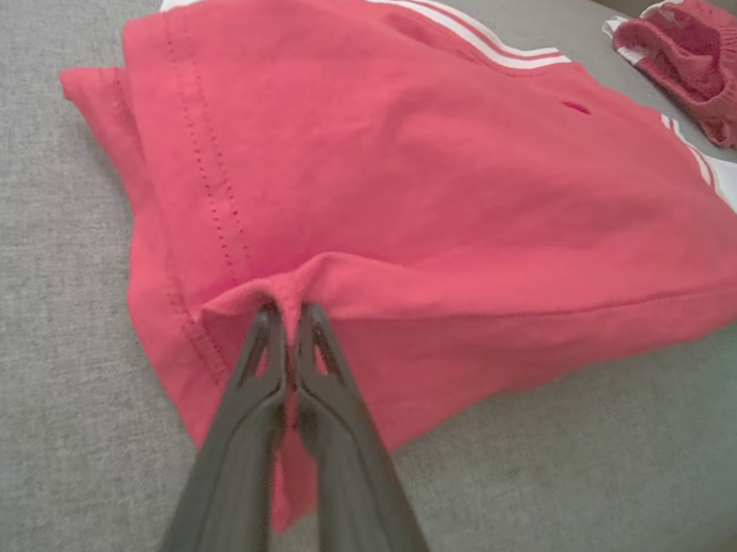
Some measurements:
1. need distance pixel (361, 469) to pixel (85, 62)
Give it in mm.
approx 173 millimetres
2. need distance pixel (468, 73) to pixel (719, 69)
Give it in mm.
approx 326 millimetres
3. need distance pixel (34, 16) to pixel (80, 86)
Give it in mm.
approx 71 millimetres
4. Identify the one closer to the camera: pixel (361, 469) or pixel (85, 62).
That's pixel (361, 469).
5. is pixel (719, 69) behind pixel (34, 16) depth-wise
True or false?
true
